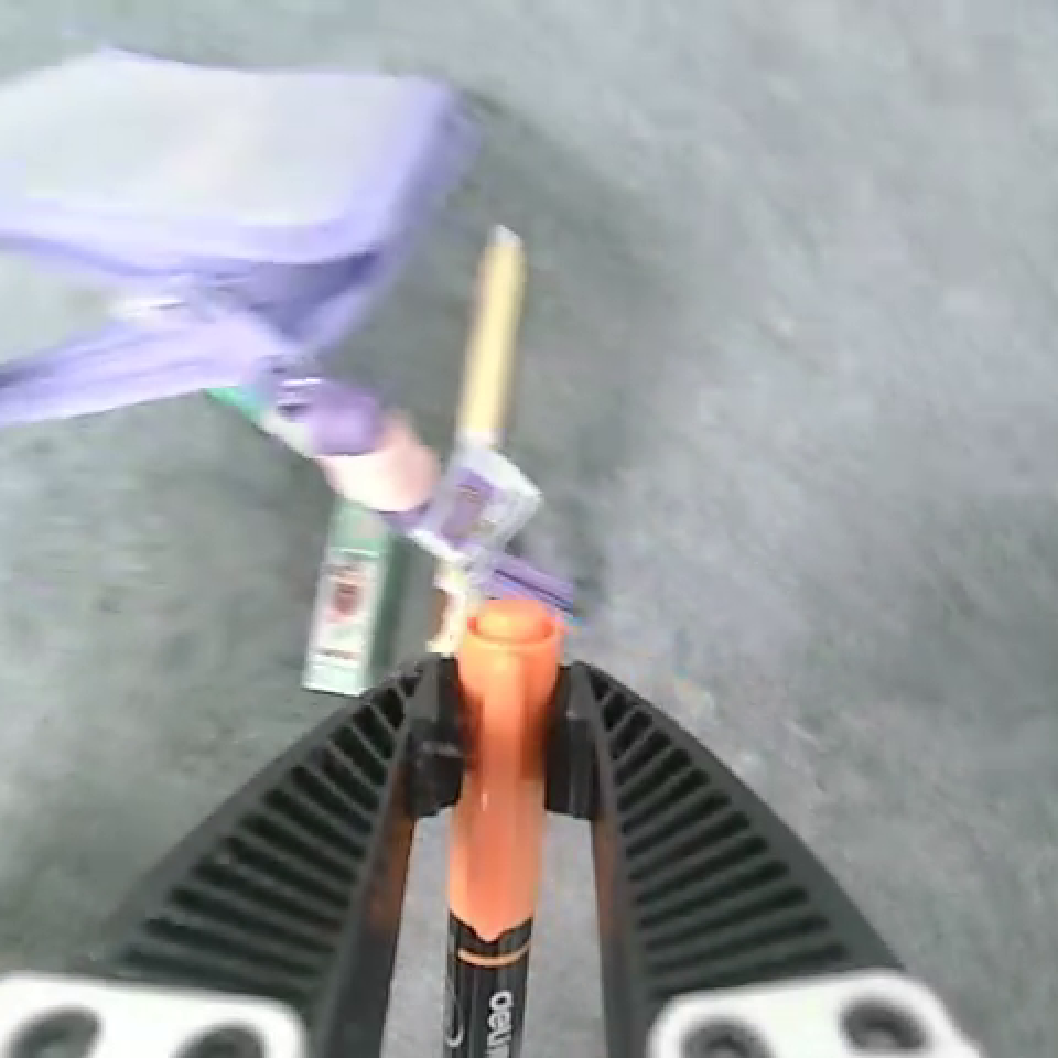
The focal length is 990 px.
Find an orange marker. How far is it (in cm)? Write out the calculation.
Location: (508, 651)
Edges: (453, 824), (541, 833)
Size in pixels = sqrt((541 - 453)**2 + (833 - 824)**2) = 88 px
Actual size ~ 1.1 cm
Depth = focal length * actual size / size in pixels = 990 * 1.1 / 88 = 12.4 cm
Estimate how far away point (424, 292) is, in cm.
32.9
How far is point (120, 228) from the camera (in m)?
0.163
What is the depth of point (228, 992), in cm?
7.8
